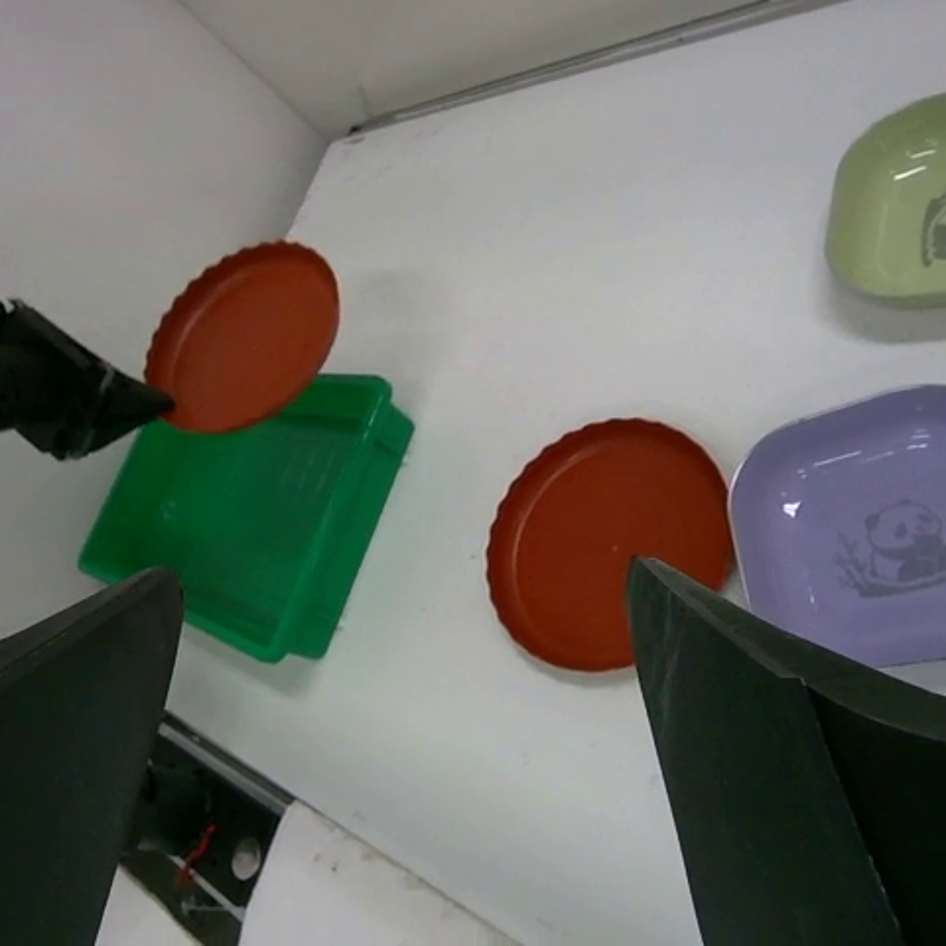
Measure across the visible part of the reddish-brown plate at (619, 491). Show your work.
Physical span ~ 17.3 cm
Edges: (506, 626), (707, 455)
Apparent span = sqrt((707 - 506)**2 + (626 - 455)**2) = 264 px
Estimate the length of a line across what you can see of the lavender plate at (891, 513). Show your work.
Physical span ~ 13.9 cm
Edges: (874, 398), (918, 660)
Apparent span = sqrt((918 - 874)**2 + (660 - 398)**2) = 266 px
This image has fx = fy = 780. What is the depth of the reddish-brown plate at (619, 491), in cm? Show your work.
Depth = focal length * physical span / apparent span = 780 * 17.3 / 264 = 51.1 cm
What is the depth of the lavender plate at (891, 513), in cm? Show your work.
Depth = focal length * physical span / apparent span = 780 * 13.9 / 266 = 40.8 cm
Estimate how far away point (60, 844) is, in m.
0.099
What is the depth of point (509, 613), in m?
0.532
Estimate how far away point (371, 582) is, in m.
0.636
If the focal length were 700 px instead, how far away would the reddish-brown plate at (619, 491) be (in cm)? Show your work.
Depth = focal length * physical span / apparent span = 700 * 17.3 / 264 = 45.9 cm
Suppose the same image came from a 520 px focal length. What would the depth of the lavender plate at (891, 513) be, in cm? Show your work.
Depth = focal length * physical span / apparent span = 520 * 13.9 / 266 = 27.2 cm
